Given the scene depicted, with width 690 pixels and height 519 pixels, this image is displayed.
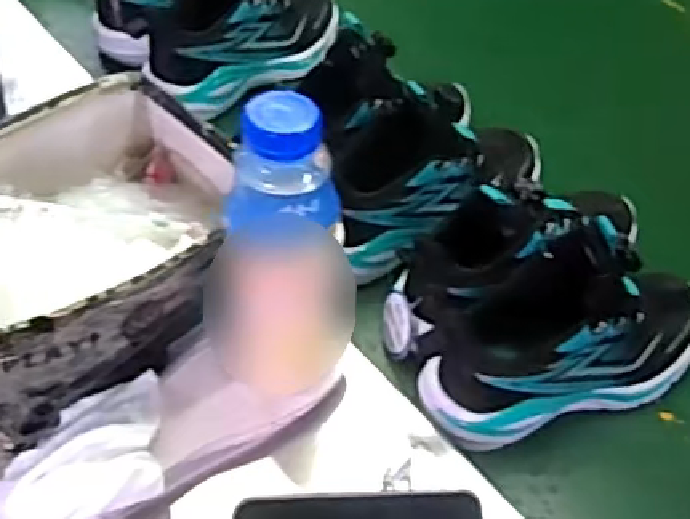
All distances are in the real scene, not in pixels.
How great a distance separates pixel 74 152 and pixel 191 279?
15.0cm

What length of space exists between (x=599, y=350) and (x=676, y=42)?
536 millimetres

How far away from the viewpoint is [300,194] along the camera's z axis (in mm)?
498

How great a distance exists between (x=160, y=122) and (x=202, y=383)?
8.10 inches

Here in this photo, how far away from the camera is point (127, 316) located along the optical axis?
21.28 inches

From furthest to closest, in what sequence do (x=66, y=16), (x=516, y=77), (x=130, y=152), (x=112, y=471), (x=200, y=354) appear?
(x=516, y=77)
(x=66, y=16)
(x=130, y=152)
(x=200, y=354)
(x=112, y=471)

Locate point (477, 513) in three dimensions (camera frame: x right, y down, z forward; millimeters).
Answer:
(80, 152, 528)

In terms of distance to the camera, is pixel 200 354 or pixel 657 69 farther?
pixel 657 69

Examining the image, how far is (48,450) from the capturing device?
21.68 inches

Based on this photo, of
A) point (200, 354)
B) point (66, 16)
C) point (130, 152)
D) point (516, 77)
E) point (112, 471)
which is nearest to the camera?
point (112, 471)

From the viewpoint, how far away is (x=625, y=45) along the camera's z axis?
3.340ft

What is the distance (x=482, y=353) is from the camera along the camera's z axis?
573mm

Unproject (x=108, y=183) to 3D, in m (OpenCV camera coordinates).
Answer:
(-0.172, -0.055, 0.661)

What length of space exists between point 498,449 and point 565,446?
0.169 feet

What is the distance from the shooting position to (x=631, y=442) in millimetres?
623

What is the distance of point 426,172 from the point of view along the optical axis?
2.214ft

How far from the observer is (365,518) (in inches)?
20.87

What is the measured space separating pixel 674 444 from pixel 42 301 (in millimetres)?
439

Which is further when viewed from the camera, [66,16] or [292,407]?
[66,16]

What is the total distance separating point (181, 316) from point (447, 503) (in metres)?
0.21

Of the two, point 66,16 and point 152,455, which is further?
point 66,16

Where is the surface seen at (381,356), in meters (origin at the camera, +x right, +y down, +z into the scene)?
(0.027, 0.072, 0.660)

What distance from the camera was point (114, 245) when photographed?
59.2 cm
